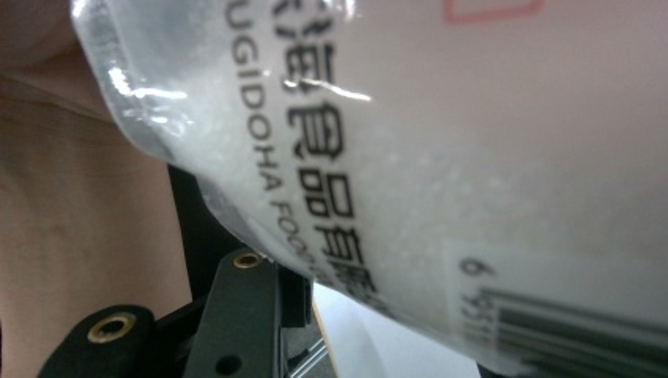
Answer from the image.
What's the distance to point (426, 353) from the camera position? No need to be exact. Answer: 25 cm.
Point (396, 359) is how far from the camera? No need to be exact. Answer: 27 cm.
For this image, determine the depth of point (352, 353). No need to be exact. Answer: 30 cm.
